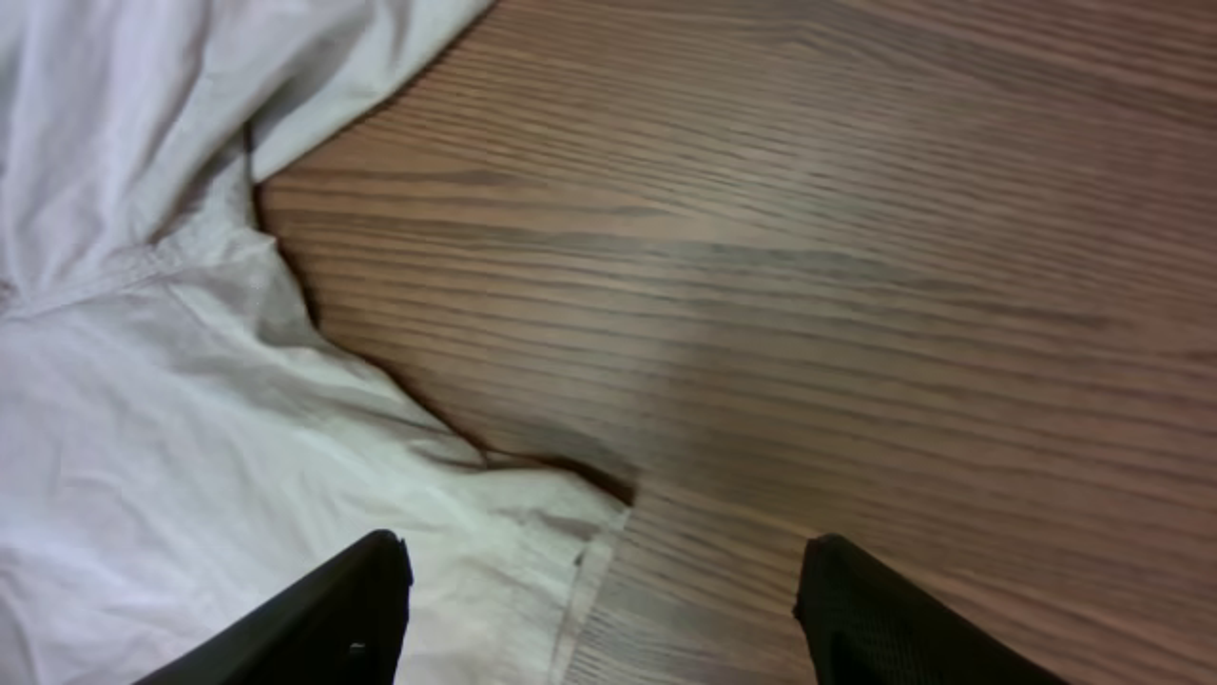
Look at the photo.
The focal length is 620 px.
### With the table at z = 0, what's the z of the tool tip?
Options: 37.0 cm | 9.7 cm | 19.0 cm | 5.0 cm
19.0 cm

